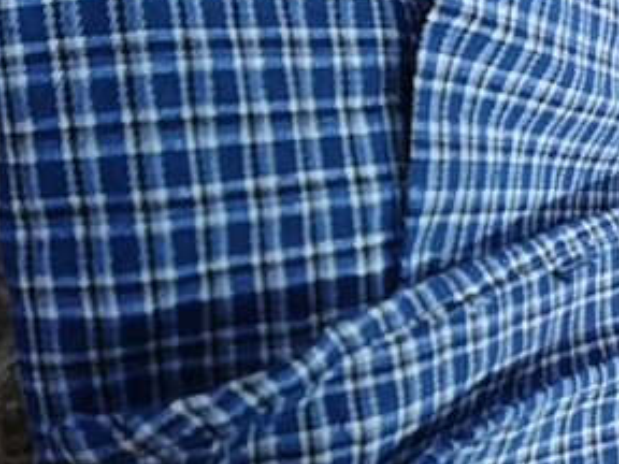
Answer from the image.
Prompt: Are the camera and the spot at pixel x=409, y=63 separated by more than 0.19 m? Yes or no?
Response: No.

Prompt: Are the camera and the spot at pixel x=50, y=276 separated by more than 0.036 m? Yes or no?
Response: Yes.

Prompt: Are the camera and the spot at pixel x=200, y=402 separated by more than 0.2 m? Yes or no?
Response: No.

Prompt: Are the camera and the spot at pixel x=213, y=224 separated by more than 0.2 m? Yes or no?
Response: No.

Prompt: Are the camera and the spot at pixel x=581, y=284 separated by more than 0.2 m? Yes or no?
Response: No.

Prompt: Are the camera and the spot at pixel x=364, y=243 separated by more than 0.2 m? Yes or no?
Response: No.

